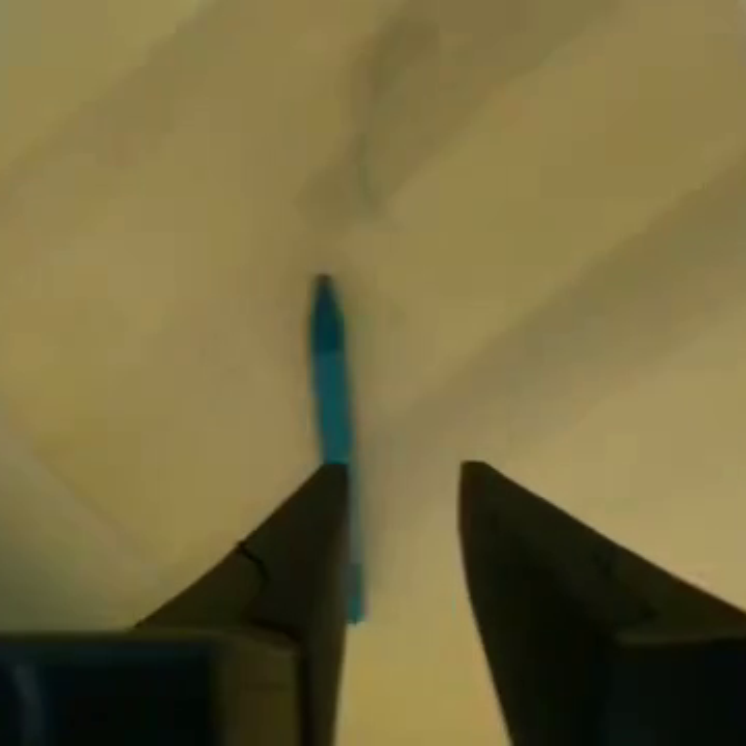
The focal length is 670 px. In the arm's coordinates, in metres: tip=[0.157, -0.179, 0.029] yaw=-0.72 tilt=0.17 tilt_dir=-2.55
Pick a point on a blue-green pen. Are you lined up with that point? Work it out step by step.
Blue-green pen: pixel (330, 394)
Going straight down, the gripper lands at: (401, 392)
Gap right in the image: about -0.016 m
Gap up in the image: about 0.000 m
Image right, in the arm's axes = (cos(yaw), sin(yaw)) = (cos(-0.72), sin(-0.72)) = (0.752, -0.659)
Image up, in the arm's axes = (-sin(yaw), cos(yaw)) = (0.659, 0.752)
Move = gap right * image right + gap up * image up = -0.016 * (0.752, -0.659) + 0.000 * (0.659, 0.752) = (-0.012, 0.011) m
Goal = tip + move = (0.157, -0.179) + (-0.012, 0.011) = (0.145, -0.168) m
Distance to move = sqrt((-0.012)^2 + 0.011^2) = 0.016 m
Lined up (within 0.02 m)? 0.016 < 0.02, so yes
